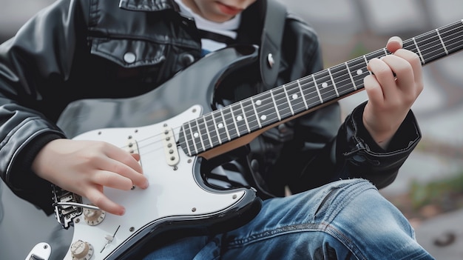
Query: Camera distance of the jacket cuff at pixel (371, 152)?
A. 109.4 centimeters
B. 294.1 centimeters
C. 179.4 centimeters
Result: A.
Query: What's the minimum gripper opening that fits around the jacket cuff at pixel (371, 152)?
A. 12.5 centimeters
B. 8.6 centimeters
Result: A.
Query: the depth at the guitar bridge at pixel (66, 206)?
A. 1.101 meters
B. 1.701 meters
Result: A.
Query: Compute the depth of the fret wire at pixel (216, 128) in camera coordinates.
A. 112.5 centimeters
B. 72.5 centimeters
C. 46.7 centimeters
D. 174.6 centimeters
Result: A.
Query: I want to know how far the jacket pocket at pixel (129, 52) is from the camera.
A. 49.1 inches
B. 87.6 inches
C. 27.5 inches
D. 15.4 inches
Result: A.
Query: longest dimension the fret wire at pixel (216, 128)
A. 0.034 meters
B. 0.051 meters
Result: B.
